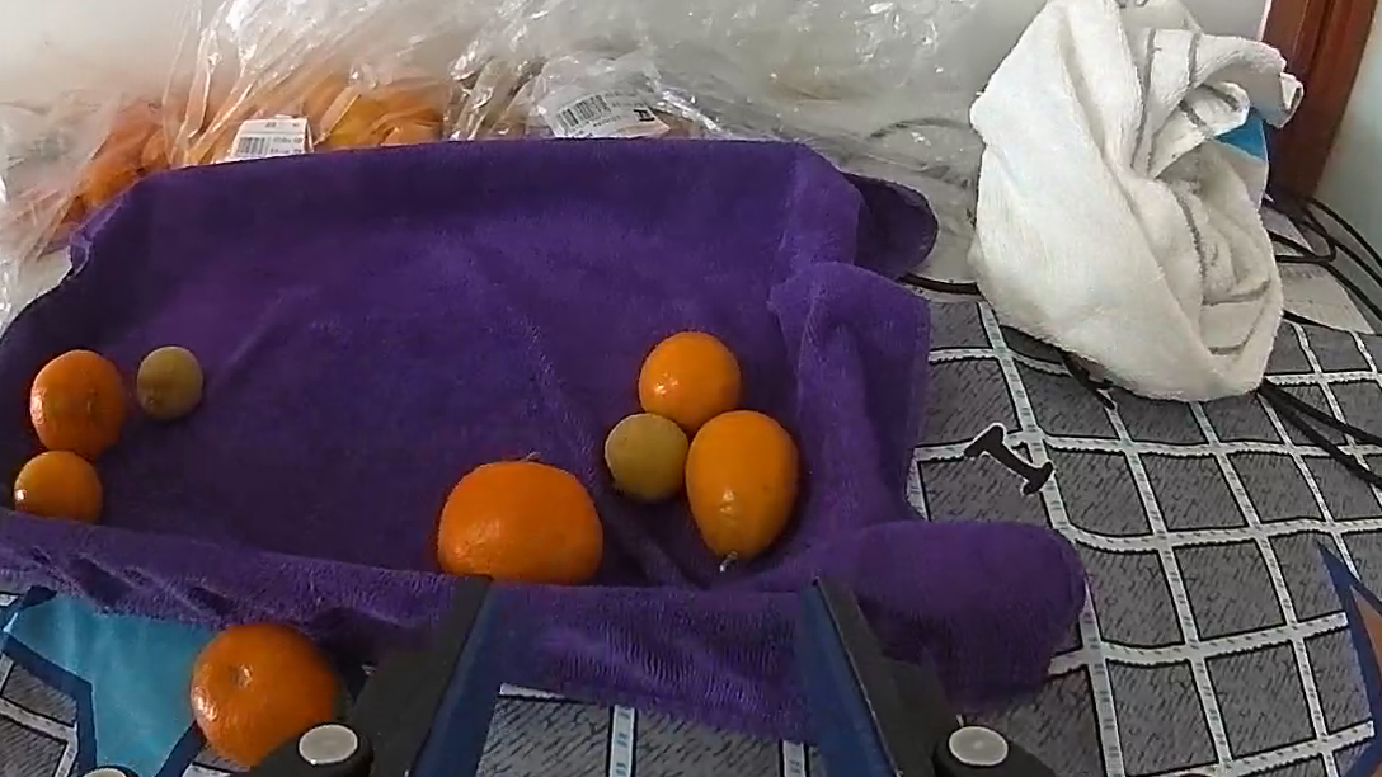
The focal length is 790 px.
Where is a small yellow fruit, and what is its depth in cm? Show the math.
Location: (647, 447)
Edge pixels: (638, 501), (651, 413)
Size in pixels = sqrt((651 - 638)^2 + (501 - 413)^2) = 89 px
Real size: about 2.5 cm
Depth = focal length * real size / size in pixels = 790 * 2.5 / 89 = 22.2 cm
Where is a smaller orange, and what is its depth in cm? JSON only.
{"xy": [61, 488], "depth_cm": 20.5}
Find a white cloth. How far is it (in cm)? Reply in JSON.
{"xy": [1119, 230], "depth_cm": 21.9}
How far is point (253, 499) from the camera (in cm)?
23.2
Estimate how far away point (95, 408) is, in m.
0.231
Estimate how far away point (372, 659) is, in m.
0.195
